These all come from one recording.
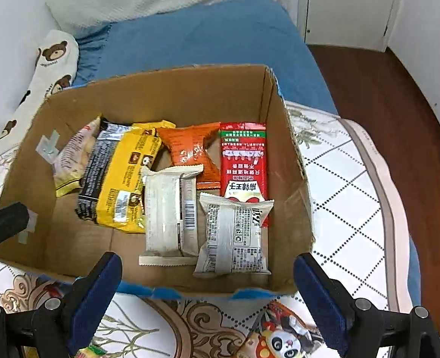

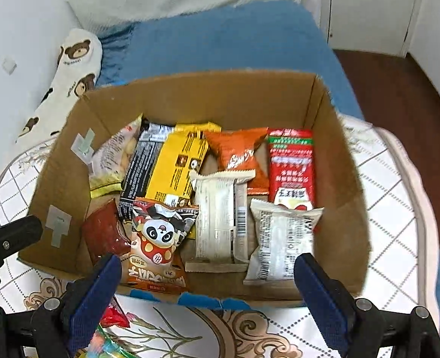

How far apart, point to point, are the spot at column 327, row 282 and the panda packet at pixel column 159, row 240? ~0.188 metres
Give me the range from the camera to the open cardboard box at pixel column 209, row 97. ~0.295 metres
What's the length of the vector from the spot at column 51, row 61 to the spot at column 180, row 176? ~1.399 metres
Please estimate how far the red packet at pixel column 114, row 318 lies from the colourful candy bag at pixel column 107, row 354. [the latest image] ~0.062 metres
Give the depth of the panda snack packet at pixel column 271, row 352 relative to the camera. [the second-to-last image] ~0.189 metres
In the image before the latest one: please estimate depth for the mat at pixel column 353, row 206 ~0.271 metres
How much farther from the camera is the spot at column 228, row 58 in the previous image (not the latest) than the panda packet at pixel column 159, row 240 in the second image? 0.664 metres
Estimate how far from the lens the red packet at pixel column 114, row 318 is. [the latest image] ~0.230 metres
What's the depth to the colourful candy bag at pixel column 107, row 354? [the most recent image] ~0.215 metres
